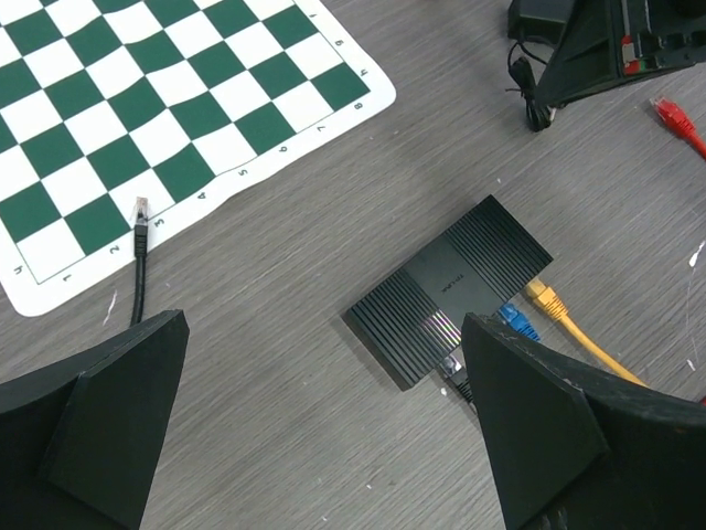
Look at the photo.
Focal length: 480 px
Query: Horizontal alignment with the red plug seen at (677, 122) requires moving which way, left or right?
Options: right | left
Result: right
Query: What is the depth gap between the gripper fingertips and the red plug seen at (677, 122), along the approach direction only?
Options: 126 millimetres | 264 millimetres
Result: 264 millimetres
